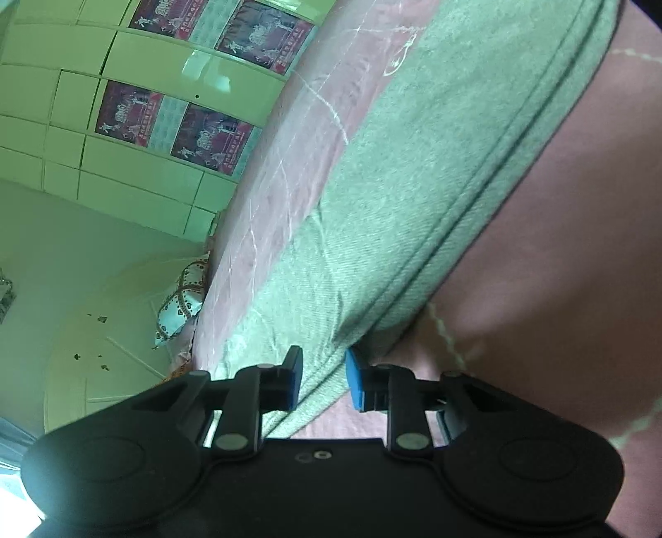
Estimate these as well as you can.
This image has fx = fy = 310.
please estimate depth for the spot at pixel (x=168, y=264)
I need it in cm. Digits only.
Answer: 186.5
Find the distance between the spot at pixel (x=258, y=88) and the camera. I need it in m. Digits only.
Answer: 1.573
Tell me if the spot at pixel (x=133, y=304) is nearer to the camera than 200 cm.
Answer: Yes
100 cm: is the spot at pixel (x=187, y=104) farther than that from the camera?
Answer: Yes
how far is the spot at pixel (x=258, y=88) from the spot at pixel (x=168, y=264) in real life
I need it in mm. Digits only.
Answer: 1264
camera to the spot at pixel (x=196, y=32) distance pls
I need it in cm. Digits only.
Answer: 124.1
